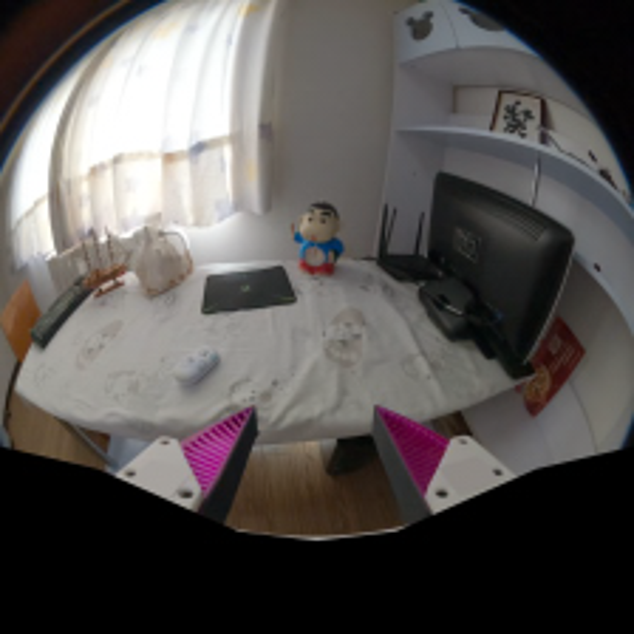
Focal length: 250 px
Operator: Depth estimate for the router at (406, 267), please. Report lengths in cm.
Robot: 82.1
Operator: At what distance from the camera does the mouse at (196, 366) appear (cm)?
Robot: 42.0
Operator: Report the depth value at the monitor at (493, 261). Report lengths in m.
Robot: 0.448
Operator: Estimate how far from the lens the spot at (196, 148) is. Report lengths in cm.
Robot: 61.2
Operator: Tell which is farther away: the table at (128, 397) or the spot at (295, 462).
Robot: spot at (295, 462)
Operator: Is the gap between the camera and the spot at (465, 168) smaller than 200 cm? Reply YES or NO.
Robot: YES.
